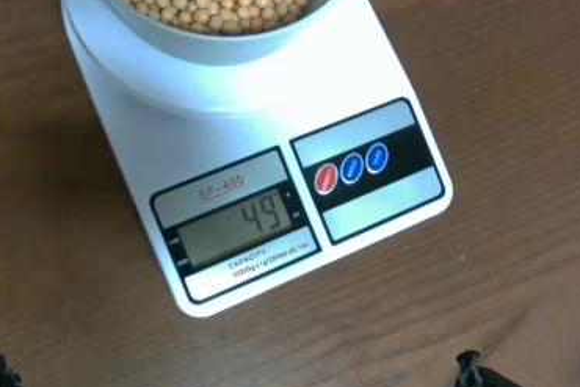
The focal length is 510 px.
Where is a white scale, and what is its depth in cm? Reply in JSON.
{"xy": [276, 151], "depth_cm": 24.7}
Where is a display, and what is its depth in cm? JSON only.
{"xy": [248, 221], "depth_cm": 24.1}
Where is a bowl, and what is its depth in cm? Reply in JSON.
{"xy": [176, 43], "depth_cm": 19.7}
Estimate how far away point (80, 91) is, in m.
0.262
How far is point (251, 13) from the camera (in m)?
0.228
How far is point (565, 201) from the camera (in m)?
0.284
